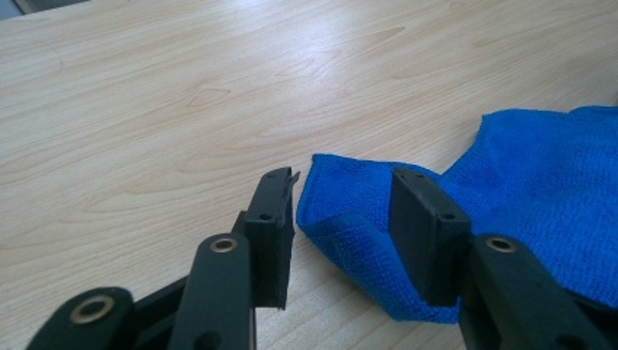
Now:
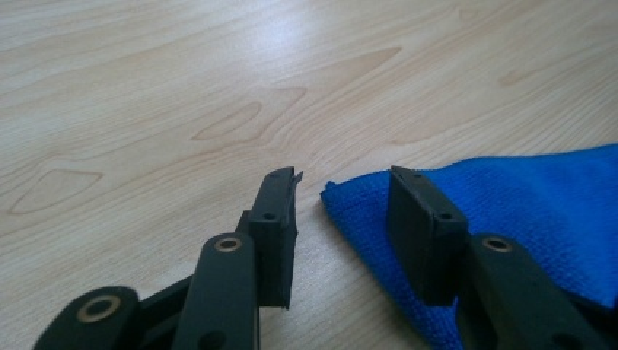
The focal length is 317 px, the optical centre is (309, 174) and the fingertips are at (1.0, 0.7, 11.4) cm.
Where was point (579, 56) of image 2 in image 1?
[541, 28]
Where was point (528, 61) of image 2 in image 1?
[498, 32]
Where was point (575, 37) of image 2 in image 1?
[540, 16]
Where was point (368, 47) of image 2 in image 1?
[381, 28]
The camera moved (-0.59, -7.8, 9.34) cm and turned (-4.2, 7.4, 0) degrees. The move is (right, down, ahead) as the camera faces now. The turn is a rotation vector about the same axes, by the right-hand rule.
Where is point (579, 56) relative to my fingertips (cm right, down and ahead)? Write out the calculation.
In image 1: (541, 28)
Lens distortion: small
Without the rotation = (541, 28) rotated by (4.2, -7.4, 0) degrees = (490, 12)
Parallax in x = 490 − 579 = -89 px
Pixels from centre = 490 − 309 = 181 px
Depth = (focal length × move right − pixels from centre × move ahead) ÷ parallax = (317 × (-0.59) − 181 × 9.34) ÷ (-89) = (-187.03 − 1690.54) ÷ (-89) = -1877.57 ÷ (-89) = 21.1 cm
Right of the camera ≈ 18.1 cm
Down from the camera ≈ -8.0 cm
From the fingertips = (right, down, depth) − fingertips = (18.1, -8.0, 21.1) − (1.0, 0.7, 11.4) = (17.1, -8.7, 9.7) cm
Between the fingers? no
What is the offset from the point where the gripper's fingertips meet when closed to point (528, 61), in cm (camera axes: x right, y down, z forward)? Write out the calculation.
In image 1: (498, 32)
Lens distortion: small
Without the rotation = (498, 32) rotated by (4.2, -7.4, 0) degrees = (452, 14)
Parallax in x = 452 − 528 = -76 px
Pixels from centre = 452 − 309 = 143 px
Depth = (focal length × move right − pixels from centre × move ahead) ÷ parallax = (317 × (-0.59) − 143 × 9.34) ÷ (-76) = (-187.03 − 1335.62) ÷ (-76) = -1522.65 ÷ (-76) = 20.0 cm
Right of the camera = (x − centre x) × depth ÷ focal length = (528 − 309) × 20.0 ÷ 317 = 13.8 cm
Down from the camera = (y − centre y) × depth ÷ focal length = (61 − 174) × 20.0 ÷ 317 = -7.1 cm
From the fingertips = (right, down, depth) − fingertips = (13.8, -7.1, 20.0) − (1.0, 0.7, 11.4) = (12.8, -7.8, 8.6) cm
Between the fingers? no
